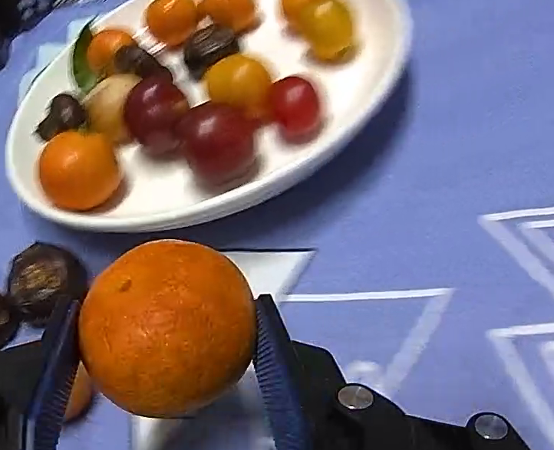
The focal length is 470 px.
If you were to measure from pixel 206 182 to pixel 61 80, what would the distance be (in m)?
0.179

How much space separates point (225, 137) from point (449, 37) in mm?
167

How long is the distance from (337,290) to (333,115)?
9.4 cm

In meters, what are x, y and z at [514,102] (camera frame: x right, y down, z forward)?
(0.128, -0.060, 0.221)

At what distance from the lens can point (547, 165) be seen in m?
0.194

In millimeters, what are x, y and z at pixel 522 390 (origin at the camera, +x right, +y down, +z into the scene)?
(89, 58, 143)

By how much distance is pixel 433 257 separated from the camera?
18.6cm

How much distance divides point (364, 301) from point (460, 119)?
0.360 ft

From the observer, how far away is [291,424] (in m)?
0.084

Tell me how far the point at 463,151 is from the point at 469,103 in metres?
0.036

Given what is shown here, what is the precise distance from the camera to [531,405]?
0.138 metres

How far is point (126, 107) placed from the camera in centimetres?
23.6

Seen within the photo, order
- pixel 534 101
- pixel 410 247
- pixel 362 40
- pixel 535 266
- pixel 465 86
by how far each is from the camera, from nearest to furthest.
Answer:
1. pixel 535 266
2. pixel 410 247
3. pixel 534 101
4. pixel 465 86
5. pixel 362 40

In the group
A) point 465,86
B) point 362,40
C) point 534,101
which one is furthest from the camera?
point 362,40

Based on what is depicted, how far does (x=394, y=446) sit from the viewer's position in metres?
0.073

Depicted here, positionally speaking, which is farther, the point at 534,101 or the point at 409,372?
the point at 534,101

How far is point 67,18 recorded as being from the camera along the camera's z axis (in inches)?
18.67

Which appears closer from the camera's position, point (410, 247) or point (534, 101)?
point (410, 247)

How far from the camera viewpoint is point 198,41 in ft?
0.935

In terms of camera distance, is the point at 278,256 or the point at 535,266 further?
the point at 278,256

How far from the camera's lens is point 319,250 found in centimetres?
20.3

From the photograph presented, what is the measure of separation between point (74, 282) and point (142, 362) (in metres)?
0.125

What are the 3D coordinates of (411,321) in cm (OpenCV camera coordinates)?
(5.2, 3.6, 17.2)
